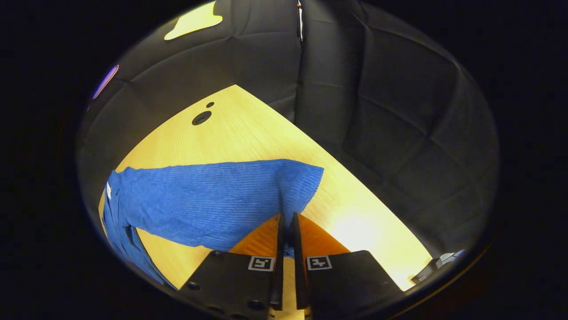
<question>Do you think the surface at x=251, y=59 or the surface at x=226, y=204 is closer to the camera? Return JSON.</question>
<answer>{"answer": "surface at x=226, y=204"}</answer>
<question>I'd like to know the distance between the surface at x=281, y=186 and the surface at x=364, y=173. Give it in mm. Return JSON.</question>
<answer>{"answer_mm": 595}</answer>
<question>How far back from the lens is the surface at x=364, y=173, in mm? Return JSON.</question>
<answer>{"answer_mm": 618}</answer>
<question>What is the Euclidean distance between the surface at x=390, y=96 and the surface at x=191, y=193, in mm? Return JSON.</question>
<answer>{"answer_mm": 621}</answer>
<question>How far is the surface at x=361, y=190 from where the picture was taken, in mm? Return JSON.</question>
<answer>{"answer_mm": 168}</answer>
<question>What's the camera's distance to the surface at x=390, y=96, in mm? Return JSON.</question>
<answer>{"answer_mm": 339}</answer>
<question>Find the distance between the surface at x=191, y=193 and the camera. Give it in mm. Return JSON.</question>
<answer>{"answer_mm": 176}</answer>
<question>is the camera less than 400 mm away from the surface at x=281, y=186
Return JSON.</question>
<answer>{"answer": true}</answer>
